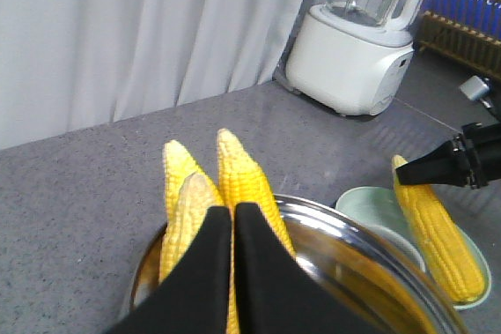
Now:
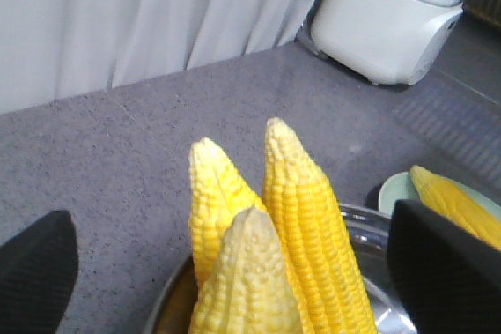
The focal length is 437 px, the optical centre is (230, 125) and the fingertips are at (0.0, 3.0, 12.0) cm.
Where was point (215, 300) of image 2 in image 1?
[174, 227]
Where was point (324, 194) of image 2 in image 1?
[257, 179]
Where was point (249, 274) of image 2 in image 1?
[193, 209]
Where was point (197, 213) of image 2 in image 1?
[168, 189]
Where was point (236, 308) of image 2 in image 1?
[185, 229]
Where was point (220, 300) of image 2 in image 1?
[177, 226]
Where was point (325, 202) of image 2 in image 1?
[258, 184]
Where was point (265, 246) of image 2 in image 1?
[202, 193]
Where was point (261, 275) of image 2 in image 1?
[199, 209]
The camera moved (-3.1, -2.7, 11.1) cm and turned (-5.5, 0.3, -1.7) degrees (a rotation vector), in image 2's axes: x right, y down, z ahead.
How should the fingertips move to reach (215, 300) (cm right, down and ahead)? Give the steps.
Match in image 1: (174, 227)
Lens distortion: small
With the camera's turn undone = (174, 227) rotated by (5.5, -0.3, 1.7) degrees = (170, 182)
Disparity in y = 182 − 300 = -118 px
Pixels from centre = 182 − 125 = 57 px
Depth = (focal length × move down − pixels from centre × move ahead) / disparity = (437 × (-2.7) − 57 × 11.1) / (-118) = (-1179.9 − 632.7) / (-118) = -1812.6 / (-118) = 15.4 cm
Right of the camera = (x − centre x) × depth / focal length = (215 − 230) × 15.4 / 437 = -0.5 cm
Down from the camera = (y − centre y) × depth / focal length = (300 − 125) × 15.4 / 437 = 6.2 cm
From the fingertips = (right, down, depth) − fingertips = (-0.5, 6.2, 15.4) − (0.0, 3.0, 12.0) = (-0.5, 3.2, 3.4) cm
Would closing now pinch that exact spot? no
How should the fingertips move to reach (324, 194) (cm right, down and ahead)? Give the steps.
Match in image 1: (257, 179)
Lens distortion: small
With the camera's turn undone = (257, 179) rotated by (5.5, -0.3, 1.7) degrees = (254, 138)
Disparity in x = 254 − 324 = -70 px
Pixels from centre = 254 − 230 = 24 px
Depth = (focal length × move right − pixels from centre × move ahead) / disparity = (437 × (-3.1) − 24 × 11.1) / (-70) = (-1354.7 − 266.4) / (-70) = -1621.1 / (-70) = 23.2 cm
Right of the camera = (x − centre x) × depth / focal length = (324 − 230) × 23.2 / 437 = 5.0 cm
Down from the camera = (y − centre y) × depth / focal length = (194 − 125) × 23.2 / 437 = 3.7 cm
From the fingertips = (right, down, depth) − fingertips = (5.0, 3.7, 23.2) − (0.0, 3.0, 12.0) = (5.0, 0.7, 11.2) cm
Would closing now pinch that exact spot? no
